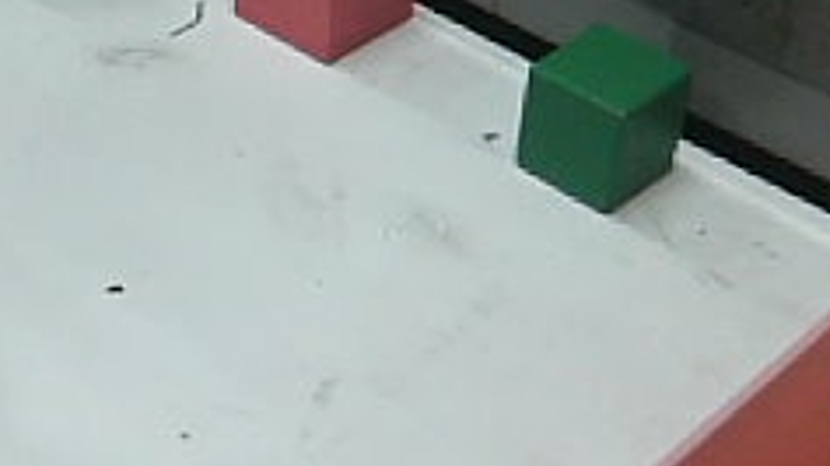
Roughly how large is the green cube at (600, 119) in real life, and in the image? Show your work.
Real size ≈ 6.6 cm
Edge pixels: (564, 192), (639, 41)
Size in pixels = √((639 − 564)² + (192 − 41)²) = 169 px
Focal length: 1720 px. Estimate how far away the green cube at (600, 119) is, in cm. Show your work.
Depth = focal length × real size / size in pixels = 1720 × 6.6 / 169 = 67.2 cm
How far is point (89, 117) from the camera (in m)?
0.73
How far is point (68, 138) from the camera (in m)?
0.72
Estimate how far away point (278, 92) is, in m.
0.75
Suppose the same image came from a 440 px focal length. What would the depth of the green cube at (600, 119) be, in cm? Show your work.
Depth = focal length × real size / size in pixels = 440 × 6.6 / 169 = 17.2 cm
